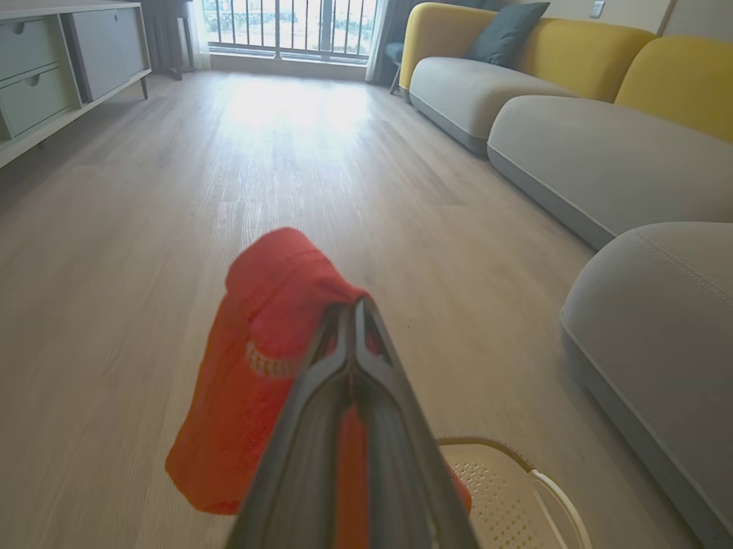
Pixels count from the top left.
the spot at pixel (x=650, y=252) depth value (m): 0.58
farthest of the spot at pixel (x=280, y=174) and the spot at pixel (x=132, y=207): spot at pixel (x=280, y=174)
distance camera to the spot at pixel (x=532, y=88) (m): 1.74
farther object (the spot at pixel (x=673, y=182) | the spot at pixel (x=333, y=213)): spot at pixel (x=333, y=213)
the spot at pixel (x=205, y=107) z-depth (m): 2.13
